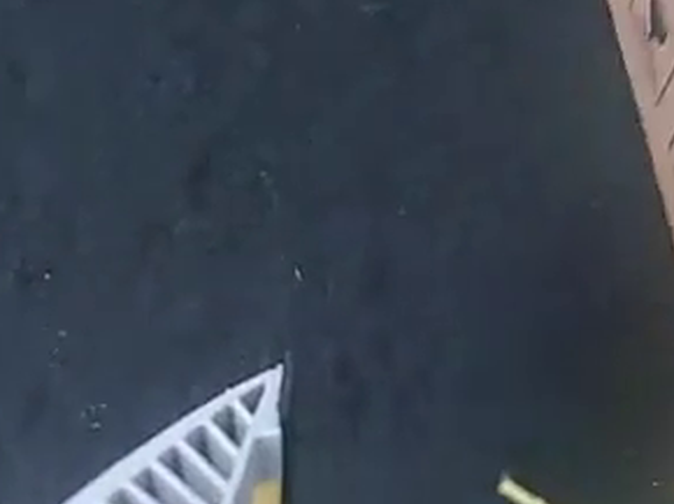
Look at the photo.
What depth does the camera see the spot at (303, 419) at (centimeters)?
22.3 centimeters.

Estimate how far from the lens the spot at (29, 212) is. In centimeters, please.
24.3 centimeters.

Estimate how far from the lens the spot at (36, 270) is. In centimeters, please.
23.9 centimeters.

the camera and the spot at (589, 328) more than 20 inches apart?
No.

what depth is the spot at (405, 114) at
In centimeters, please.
23.7 centimeters.

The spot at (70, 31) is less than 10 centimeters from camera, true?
No.

